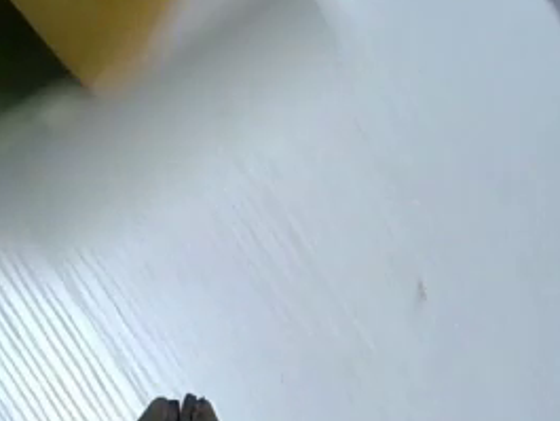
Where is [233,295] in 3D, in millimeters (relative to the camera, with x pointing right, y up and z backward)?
(-20, -36, -349)

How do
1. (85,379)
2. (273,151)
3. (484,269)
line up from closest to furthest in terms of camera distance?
(85,379) → (273,151) → (484,269)

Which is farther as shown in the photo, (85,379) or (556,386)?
(556,386)

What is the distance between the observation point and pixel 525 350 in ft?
1.301

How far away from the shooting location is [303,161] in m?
0.380

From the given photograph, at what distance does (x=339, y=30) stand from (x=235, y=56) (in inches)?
2.22

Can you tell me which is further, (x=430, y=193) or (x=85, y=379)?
(x=430, y=193)

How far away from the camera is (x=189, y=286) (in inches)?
13.45

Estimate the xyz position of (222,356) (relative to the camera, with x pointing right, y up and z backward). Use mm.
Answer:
(-24, -60, -338)

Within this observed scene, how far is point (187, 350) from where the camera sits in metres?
0.333

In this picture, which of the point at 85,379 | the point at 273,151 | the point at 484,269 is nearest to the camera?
the point at 85,379

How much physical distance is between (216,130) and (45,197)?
0.082 meters

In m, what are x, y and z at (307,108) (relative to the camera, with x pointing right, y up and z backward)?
(0.012, 0.045, -0.390)

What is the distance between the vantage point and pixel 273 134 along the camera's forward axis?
379 mm

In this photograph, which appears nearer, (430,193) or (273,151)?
(273,151)

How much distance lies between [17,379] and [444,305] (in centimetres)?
19.5

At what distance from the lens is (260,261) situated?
0.358 m

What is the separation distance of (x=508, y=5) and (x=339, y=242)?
16.9cm

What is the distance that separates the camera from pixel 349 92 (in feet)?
1.316

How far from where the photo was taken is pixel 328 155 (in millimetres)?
386

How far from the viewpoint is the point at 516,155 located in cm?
42.8

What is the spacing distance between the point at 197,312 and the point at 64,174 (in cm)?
7.8

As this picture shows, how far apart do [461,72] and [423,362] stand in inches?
5.85
